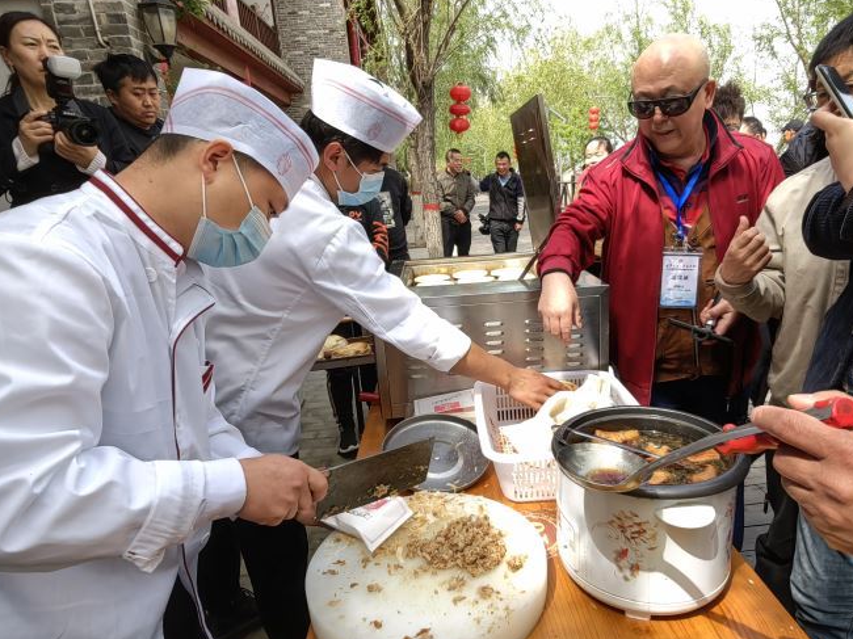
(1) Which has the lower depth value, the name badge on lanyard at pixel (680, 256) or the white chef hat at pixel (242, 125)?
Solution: The white chef hat
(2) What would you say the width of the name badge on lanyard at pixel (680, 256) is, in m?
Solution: 0.074m
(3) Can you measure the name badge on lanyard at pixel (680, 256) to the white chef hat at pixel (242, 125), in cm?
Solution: 90.2cm
